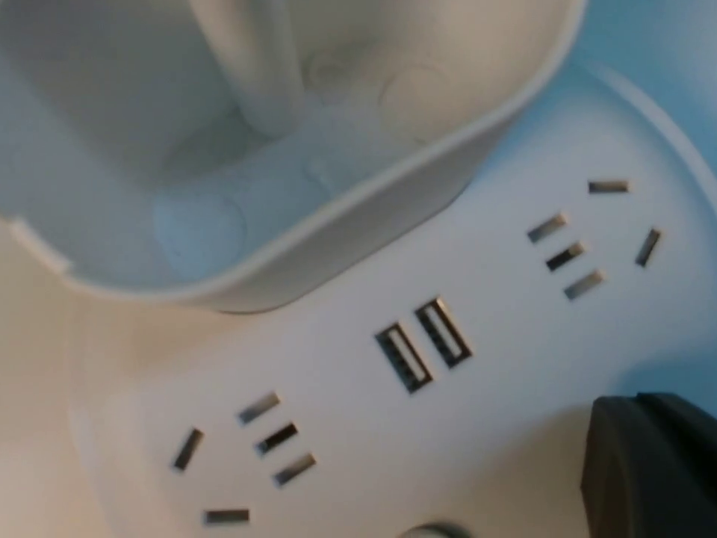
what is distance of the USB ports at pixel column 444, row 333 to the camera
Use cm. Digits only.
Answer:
12.3
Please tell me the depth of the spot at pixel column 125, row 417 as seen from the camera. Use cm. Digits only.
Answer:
12.4
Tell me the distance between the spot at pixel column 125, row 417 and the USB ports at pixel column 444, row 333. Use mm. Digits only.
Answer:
60
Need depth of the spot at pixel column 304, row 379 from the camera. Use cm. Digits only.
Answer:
12.2
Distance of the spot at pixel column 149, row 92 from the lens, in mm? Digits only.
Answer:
109
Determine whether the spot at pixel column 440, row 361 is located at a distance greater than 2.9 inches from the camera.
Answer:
yes
